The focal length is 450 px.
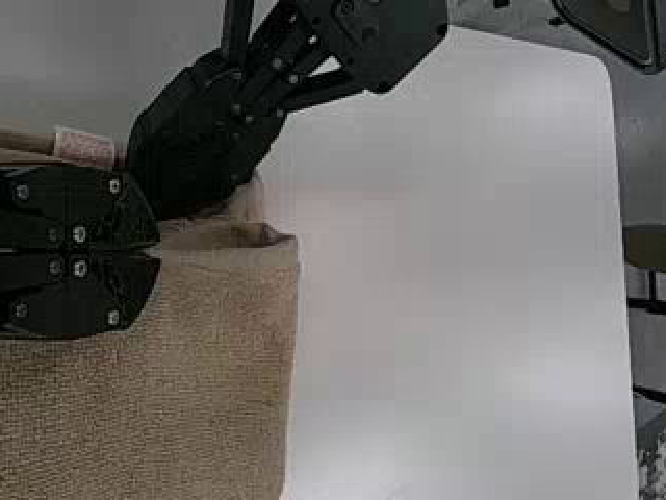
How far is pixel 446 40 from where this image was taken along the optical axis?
39.6cm

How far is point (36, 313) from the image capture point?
0.415 ft

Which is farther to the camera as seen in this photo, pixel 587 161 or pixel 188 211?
pixel 587 161

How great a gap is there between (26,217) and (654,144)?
321.0 cm

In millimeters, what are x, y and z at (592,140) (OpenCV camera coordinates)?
(307, -130, 549)

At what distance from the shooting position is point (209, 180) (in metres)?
0.23

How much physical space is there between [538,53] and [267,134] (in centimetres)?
38.7

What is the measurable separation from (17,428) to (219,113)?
0.15 meters

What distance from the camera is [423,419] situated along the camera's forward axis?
14.97 inches

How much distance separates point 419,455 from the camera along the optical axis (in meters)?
0.38

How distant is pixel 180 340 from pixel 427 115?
0.28 meters

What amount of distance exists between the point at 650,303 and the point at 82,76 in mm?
1823

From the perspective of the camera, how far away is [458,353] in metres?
0.41

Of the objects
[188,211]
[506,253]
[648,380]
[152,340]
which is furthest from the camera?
[648,380]

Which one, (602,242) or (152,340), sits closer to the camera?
(152,340)

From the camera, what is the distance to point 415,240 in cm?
37.4

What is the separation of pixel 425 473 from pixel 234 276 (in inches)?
10.55

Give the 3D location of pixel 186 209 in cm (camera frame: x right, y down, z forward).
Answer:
(-8.0, -2.2, 24.2)

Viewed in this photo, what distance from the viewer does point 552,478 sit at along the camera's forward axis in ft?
1.63

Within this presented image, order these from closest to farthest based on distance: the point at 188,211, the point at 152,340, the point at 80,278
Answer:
the point at 80,278, the point at 152,340, the point at 188,211

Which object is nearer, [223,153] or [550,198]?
[223,153]

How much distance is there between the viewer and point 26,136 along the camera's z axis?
0.656ft

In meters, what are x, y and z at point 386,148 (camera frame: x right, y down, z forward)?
(0.041, -0.079, 0.355)
